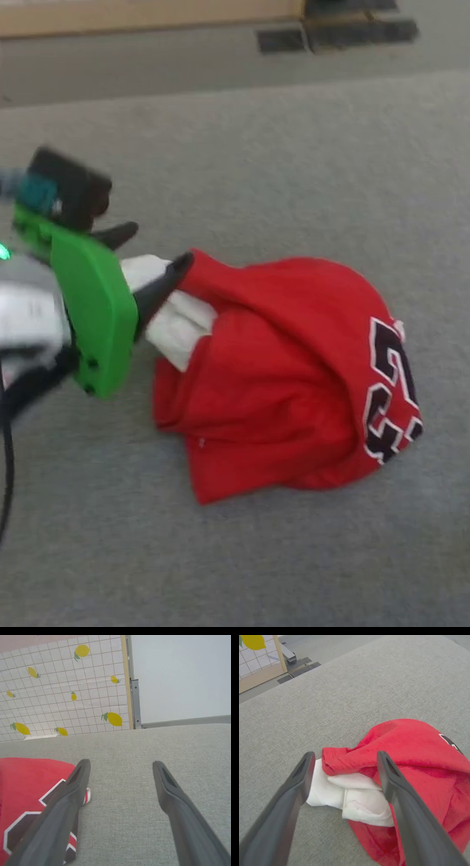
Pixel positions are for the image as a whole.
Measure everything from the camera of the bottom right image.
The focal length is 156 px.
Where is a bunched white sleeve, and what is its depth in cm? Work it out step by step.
Position in the image: (356, 799)
Edges: (345, 818), (361, 774)
Apparent size = √((361 - 345)² + (818 - 774)²) = 47 px
True size ≈ 5.0 cm
Distance = focal length × true size / apparent size = 156 × 5.0 / 47 = 16.6 cm
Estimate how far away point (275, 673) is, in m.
0.762
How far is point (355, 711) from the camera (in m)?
0.262
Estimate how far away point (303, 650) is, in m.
0.893
